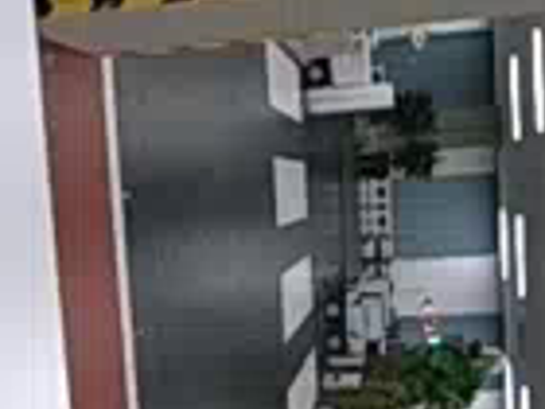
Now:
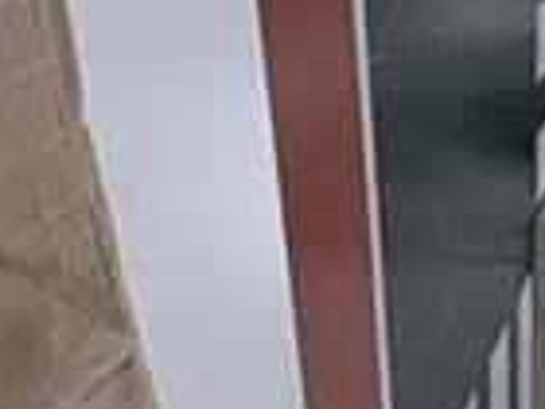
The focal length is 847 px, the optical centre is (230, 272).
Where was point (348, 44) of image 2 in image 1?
[114, 319]
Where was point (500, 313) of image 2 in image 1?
out of view
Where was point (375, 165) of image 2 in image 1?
out of view
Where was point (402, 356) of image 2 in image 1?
out of view
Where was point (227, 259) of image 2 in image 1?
out of view
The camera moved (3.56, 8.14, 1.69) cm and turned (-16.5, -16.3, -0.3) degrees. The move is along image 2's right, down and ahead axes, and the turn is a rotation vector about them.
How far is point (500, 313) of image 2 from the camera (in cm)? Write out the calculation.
In image 1: out of view, so can't triangulate
Depth ≈ 559.5 cm
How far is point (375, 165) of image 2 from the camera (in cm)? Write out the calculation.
In image 1: out of view, so can't triangulate
Depth ≈ 318.9 cm
